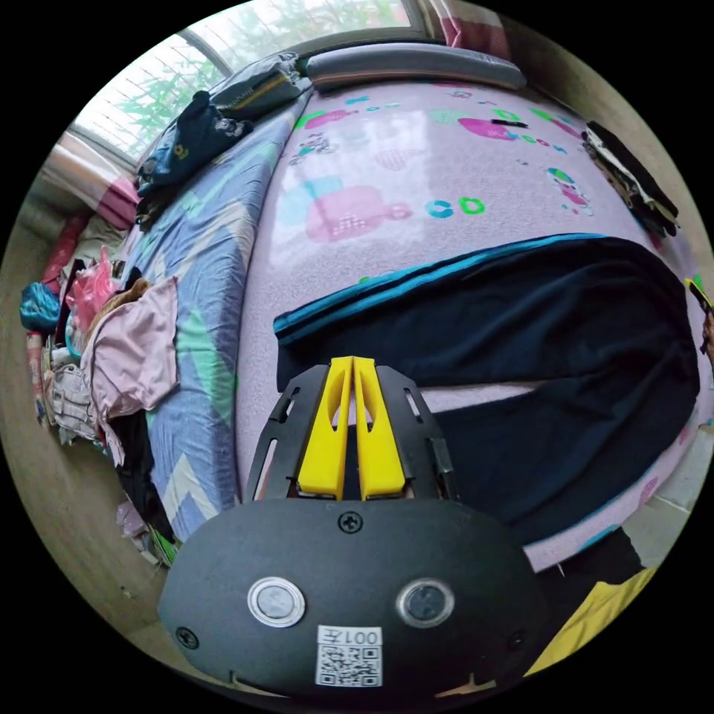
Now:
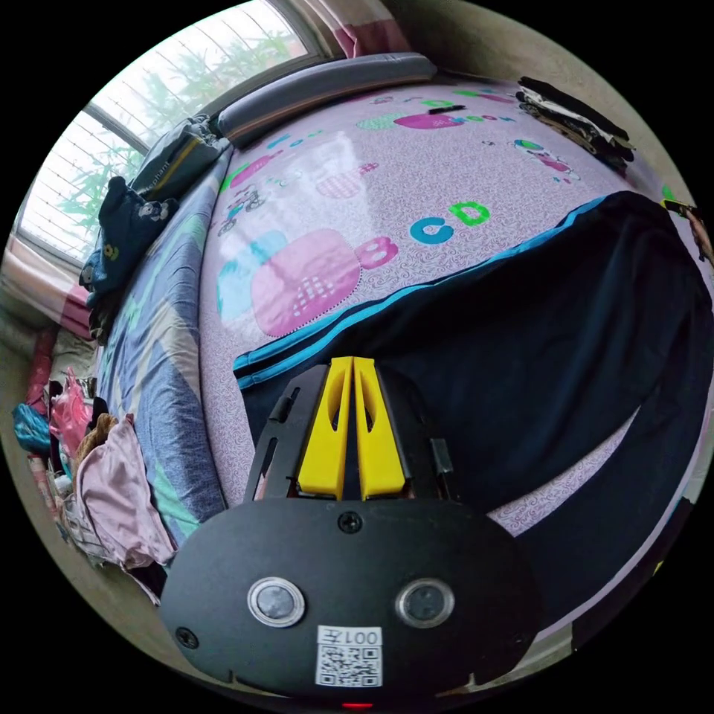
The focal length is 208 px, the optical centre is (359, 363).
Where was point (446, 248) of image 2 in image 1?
[442, 222]
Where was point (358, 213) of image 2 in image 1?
[396, 184]
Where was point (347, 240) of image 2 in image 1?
[383, 199]
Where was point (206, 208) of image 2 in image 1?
[281, 140]
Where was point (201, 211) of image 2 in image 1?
[277, 141]
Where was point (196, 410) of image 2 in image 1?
[242, 278]
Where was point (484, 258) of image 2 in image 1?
[464, 234]
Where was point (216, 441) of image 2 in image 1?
[248, 302]
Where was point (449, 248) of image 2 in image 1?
[444, 222]
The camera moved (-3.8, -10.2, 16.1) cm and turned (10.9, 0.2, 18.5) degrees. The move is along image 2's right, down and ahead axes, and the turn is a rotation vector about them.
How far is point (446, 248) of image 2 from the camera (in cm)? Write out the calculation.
Same point in image 1: (442, 222)
Lens distortion: too large to triangulate
Depth ≈ 24.7 cm
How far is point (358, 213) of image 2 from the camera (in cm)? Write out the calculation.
Same point in image 1: (396, 184)
Lens distortion: too large to triangulate
Depth ≈ 30.2 cm
